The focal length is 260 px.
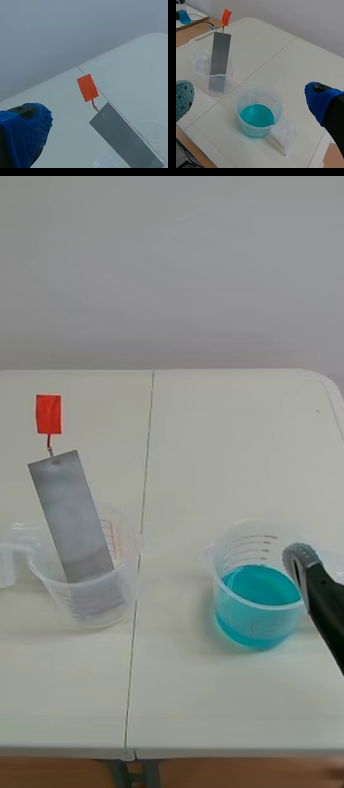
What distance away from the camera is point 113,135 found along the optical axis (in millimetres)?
360

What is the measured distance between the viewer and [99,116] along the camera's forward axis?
0.36 m

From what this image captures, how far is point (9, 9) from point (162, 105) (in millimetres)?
488

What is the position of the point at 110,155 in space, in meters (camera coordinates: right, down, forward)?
(0.046, 0.127, 0.438)

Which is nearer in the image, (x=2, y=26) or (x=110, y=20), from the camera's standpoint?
(x=2, y=26)

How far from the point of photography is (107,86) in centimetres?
60.4

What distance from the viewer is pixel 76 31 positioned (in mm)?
832

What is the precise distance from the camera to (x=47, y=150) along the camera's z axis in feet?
1.64

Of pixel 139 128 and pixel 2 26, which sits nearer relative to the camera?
pixel 139 128

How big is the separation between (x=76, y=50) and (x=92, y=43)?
5.9 centimetres

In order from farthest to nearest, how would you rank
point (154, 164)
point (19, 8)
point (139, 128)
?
1. point (19, 8)
2. point (139, 128)
3. point (154, 164)

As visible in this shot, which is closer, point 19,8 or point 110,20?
point 19,8

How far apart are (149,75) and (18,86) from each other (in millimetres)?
437

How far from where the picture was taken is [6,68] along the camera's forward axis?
2.639 ft

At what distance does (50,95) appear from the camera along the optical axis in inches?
25.34

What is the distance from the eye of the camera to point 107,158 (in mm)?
432

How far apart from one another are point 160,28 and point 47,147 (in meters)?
0.65

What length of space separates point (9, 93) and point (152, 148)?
1.794ft

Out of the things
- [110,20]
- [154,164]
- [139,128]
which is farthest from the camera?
[110,20]

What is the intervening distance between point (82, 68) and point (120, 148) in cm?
37.0

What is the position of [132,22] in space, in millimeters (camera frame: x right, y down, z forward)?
(170, -213, 886)

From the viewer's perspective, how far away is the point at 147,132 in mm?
458

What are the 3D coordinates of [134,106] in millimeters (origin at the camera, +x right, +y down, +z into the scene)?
(106, 48, 523)
